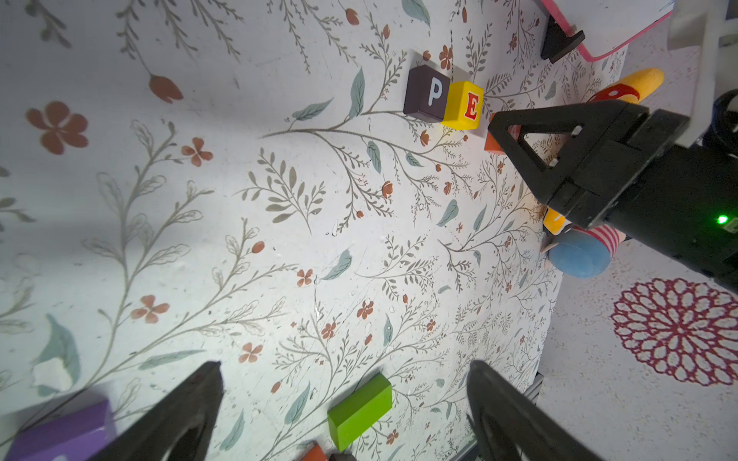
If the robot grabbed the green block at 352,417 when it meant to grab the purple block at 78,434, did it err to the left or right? right
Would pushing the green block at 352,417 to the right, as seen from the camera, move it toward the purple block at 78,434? no
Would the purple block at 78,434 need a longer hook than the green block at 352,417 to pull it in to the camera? no
